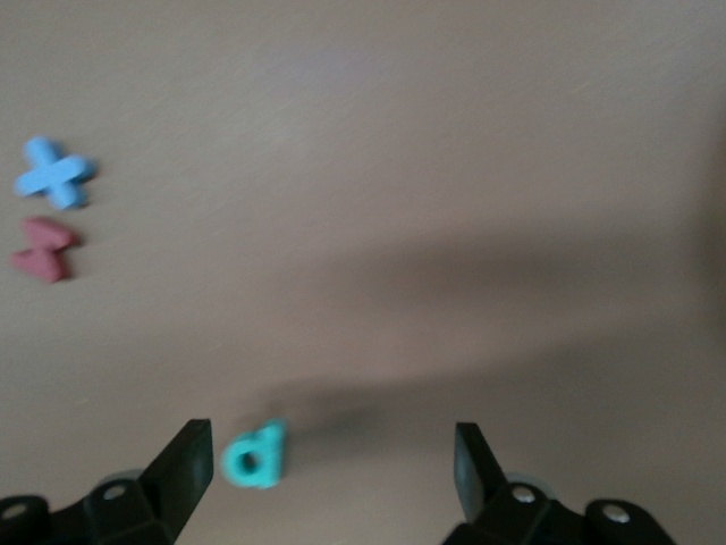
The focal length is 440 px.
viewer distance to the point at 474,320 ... 0.193 metres
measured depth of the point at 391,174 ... 0.183 metres
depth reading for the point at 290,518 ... 0.216 metres
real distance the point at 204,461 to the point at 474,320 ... 0.120 metres
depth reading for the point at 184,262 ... 0.195 metres
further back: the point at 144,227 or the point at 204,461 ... the point at 144,227
